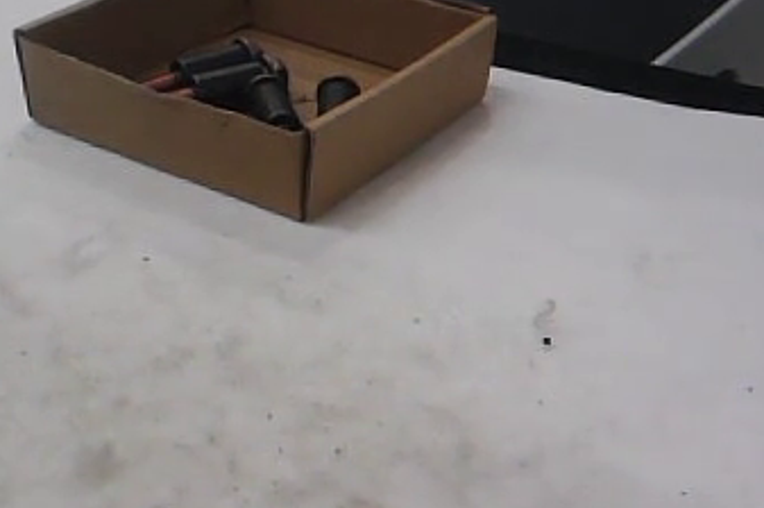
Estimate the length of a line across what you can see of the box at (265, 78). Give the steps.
Actual size ≈ 17.8 cm
Endpoints: (46, 18), (442, 128)
Size in pixels = √((442 − 46)² + (128 − 18)²) = 411 px
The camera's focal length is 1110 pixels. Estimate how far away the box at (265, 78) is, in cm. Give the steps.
Depth = focal length × actual size / size in pixels = 1110 × 17.8 / 411 = 48.1 cm
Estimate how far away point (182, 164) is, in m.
0.460
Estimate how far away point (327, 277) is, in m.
0.416
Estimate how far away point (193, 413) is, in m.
0.350
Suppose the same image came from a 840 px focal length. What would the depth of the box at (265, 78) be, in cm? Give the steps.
Depth = focal length × actual size / size in pixels = 840 × 17.8 / 411 = 36.4 cm
